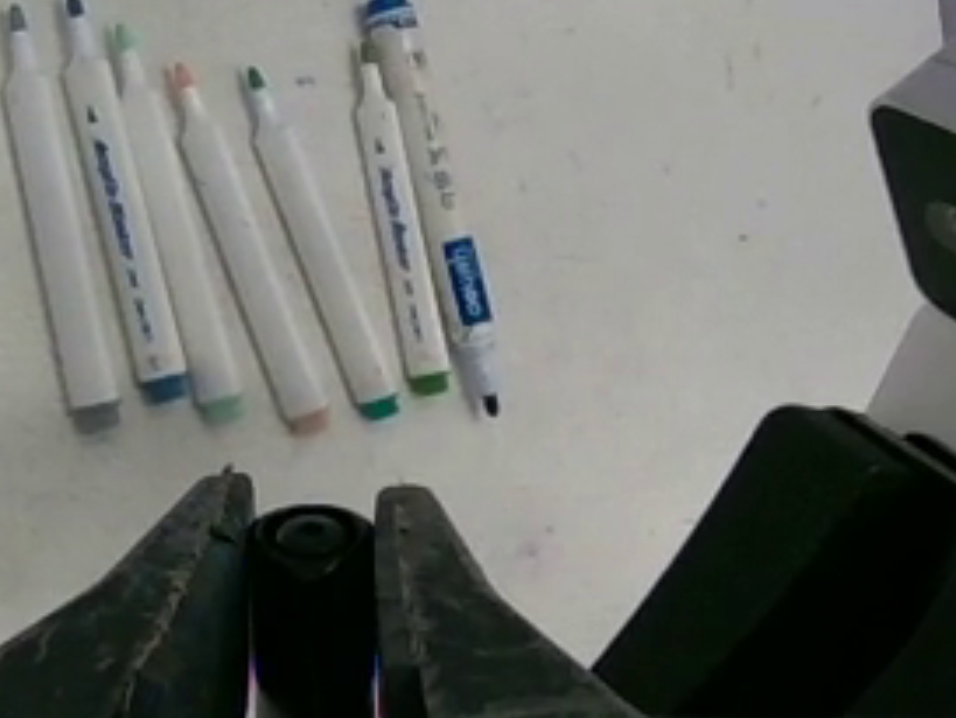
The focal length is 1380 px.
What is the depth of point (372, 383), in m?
0.418
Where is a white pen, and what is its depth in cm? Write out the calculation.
Location: (274, 138)
Edges: (249, 72), (384, 418)
Span in pixels = √((384 - 249)² + (418 - 72)²) = 371 px
Physical span ≈ 11.1 cm
Depth = focal length · physical span / span in pixels = 1380 · 11.1 / 371 = 41.3 cm
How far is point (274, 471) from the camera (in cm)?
40.1
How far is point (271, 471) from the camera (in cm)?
40.1
